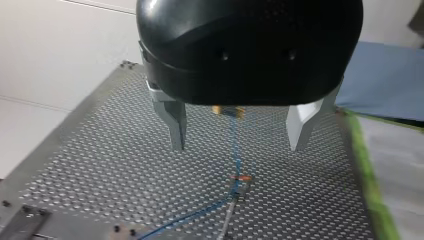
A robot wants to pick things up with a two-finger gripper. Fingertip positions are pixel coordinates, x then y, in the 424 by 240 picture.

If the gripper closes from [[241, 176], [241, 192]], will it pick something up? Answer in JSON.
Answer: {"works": false, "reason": "finger_hits_object"}

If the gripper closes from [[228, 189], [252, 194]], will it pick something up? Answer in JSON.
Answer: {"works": true}

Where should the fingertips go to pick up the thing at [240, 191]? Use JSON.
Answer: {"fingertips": [[228, 191], [251, 198]]}

